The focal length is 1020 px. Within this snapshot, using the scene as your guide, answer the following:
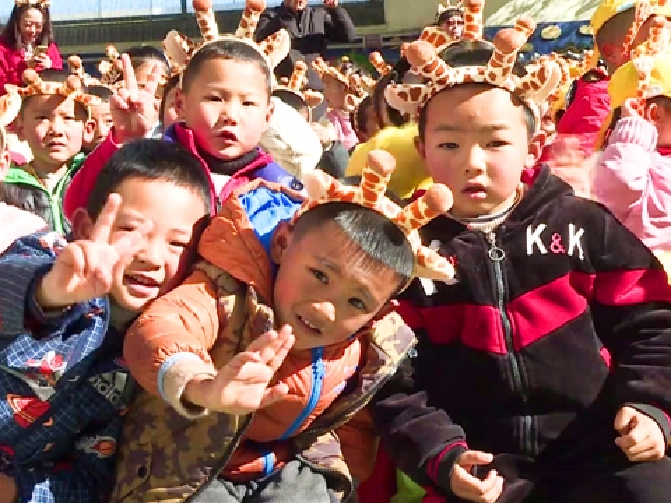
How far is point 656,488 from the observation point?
2.23m

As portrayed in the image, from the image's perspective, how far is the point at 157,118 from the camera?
11.0 feet

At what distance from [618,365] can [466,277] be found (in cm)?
41

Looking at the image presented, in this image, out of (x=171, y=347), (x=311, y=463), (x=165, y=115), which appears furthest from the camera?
(x=165, y=115)

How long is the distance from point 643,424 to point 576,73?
3438mm

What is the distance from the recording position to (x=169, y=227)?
6.83ft

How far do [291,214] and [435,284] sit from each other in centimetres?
39

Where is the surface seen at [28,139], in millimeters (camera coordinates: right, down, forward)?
(-1224, -449, 4034)

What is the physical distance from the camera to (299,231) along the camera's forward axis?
2.00 m

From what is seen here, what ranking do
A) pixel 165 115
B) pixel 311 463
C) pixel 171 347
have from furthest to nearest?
pixel 165 115
pixel 311 463
pixel 171 347

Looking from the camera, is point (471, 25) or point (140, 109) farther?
point (140, 109)

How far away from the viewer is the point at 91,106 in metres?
4.23

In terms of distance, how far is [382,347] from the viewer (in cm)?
213

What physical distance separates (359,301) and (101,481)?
685 millimetres

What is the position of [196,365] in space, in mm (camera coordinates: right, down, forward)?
(-241, 198, 1760)

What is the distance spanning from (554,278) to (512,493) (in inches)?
19.4

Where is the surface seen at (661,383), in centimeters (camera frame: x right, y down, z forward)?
(72, 29, 227)

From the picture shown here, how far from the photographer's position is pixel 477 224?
2344 millimetres

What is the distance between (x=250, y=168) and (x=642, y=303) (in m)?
0.99

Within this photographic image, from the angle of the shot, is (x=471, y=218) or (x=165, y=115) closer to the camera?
(x=471, y=218)

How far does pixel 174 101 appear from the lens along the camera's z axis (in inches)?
116

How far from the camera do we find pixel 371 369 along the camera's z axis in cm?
214
